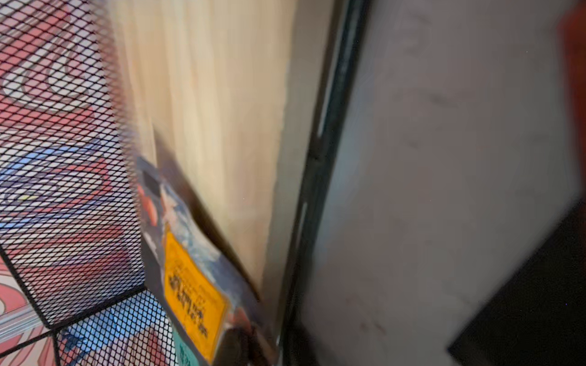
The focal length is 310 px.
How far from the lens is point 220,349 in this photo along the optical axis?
0.265 ft

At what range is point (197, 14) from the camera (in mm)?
65

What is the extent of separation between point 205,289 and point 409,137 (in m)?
0.084

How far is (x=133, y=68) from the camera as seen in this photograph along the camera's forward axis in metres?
0.111

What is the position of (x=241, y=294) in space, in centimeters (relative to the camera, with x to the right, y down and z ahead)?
(-1.6, 3.1, 9.2)

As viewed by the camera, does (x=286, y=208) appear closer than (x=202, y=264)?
Yes

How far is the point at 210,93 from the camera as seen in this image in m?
0.072

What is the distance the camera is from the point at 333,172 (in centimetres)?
6.5

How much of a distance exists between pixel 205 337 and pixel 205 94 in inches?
3.41

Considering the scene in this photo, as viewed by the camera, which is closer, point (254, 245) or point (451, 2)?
point (451, 2)

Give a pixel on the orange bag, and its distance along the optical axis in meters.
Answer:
(194, 290), 0.111 meters

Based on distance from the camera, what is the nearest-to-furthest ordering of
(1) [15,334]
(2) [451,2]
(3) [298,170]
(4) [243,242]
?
(2) [451,2]
(3) [298,170]
(4) [243,242]
(1) [15,334]

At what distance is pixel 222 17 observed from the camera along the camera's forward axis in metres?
0.059

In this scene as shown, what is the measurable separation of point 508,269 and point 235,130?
5.5 centimetres

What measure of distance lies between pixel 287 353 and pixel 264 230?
0.119 ft

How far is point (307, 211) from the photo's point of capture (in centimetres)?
7.0

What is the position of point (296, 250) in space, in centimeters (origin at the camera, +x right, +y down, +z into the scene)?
(0.1, 1.5, 7.7)

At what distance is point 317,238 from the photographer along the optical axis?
7.5cm
